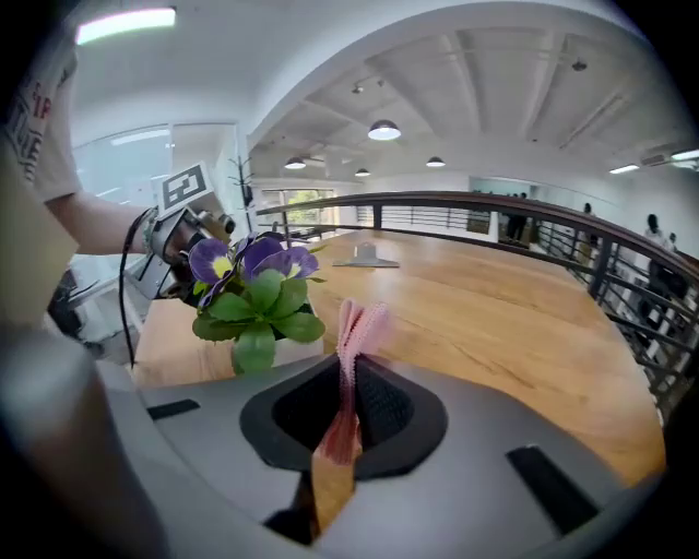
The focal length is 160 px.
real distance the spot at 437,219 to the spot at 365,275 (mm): 5664
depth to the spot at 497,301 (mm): 248
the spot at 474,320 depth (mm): 214
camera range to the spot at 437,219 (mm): 4928
